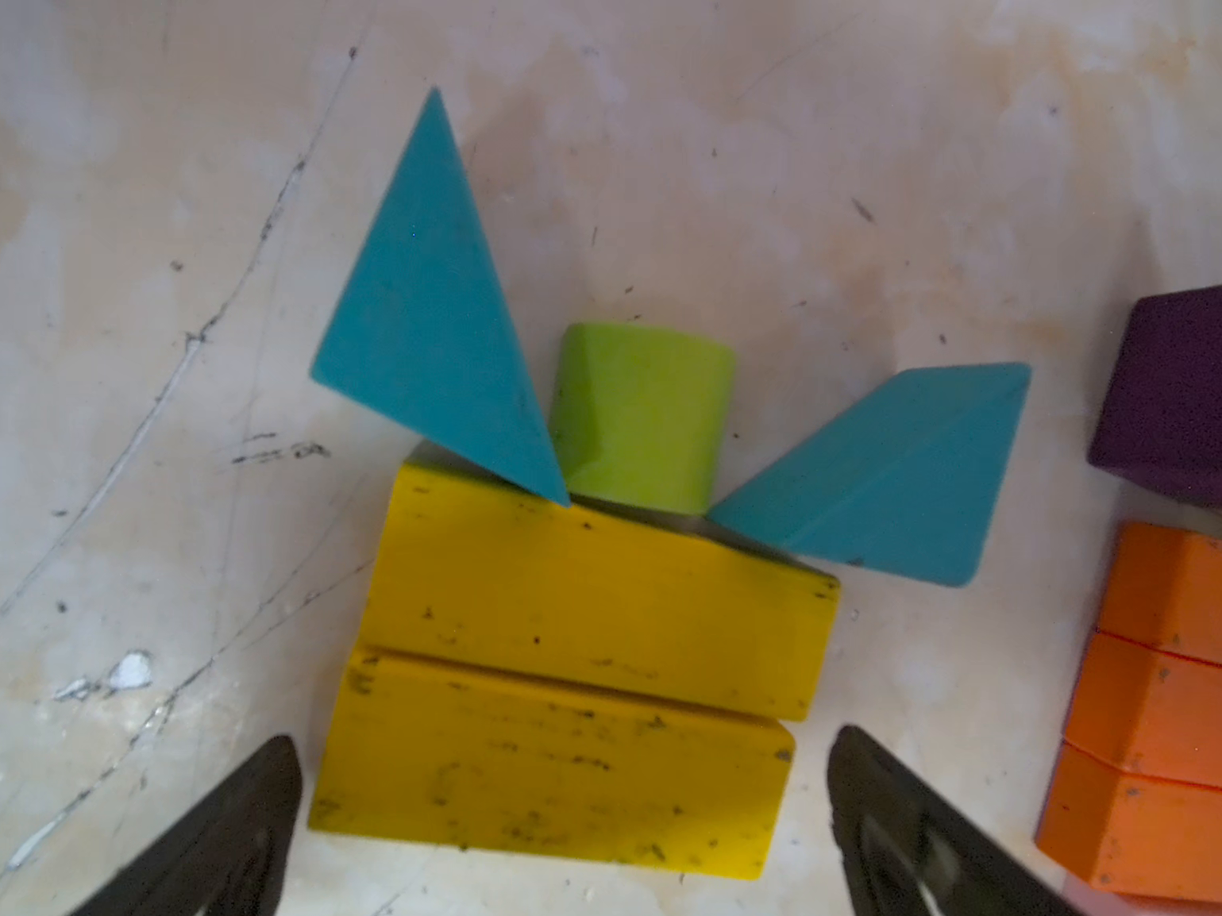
Measure the width of the lime-green stub from the image. Measure in inches.
Answer: 1.3 inches
